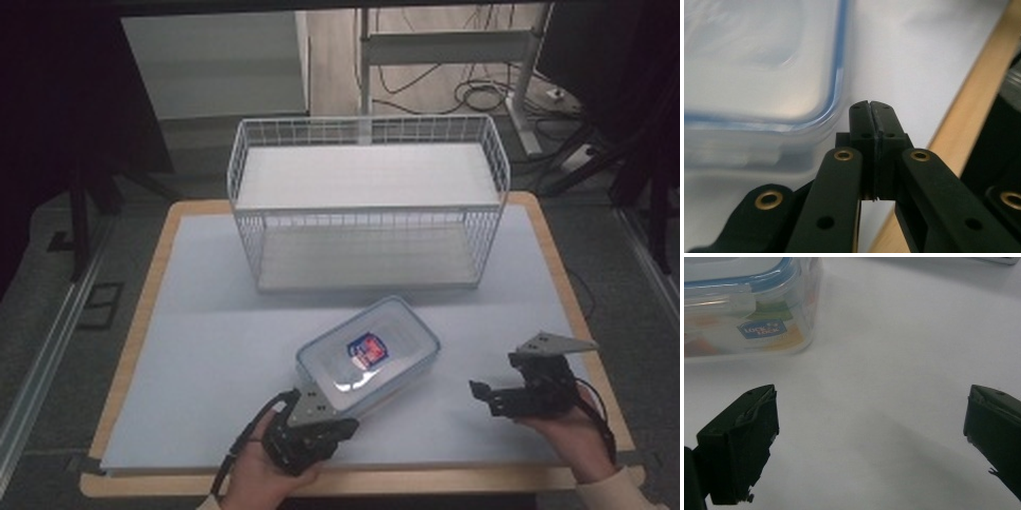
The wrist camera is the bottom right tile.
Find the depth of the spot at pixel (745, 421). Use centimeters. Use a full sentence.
In camera coordinates, the spot at pixel (745, 421) has a depth of 7 cm.
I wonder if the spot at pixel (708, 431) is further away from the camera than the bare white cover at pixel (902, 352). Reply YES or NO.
NO.
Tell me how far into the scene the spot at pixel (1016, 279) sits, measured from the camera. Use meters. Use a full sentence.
The distance from the camera to the spot at pixel (1016, 279) is 0.19 m.
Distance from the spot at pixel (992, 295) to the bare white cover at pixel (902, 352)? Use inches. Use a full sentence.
The straight-line distance between the bare white cover at pixel (902, 352) and the spot at pixel (992, 295) is 4 in.
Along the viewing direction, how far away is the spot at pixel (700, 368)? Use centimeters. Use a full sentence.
The depth of the spot at pixel (700, 368) is 18 cm.
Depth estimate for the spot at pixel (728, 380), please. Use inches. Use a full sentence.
Looking through the camera, the spot at pixel (728, 380) is about 7 in away.
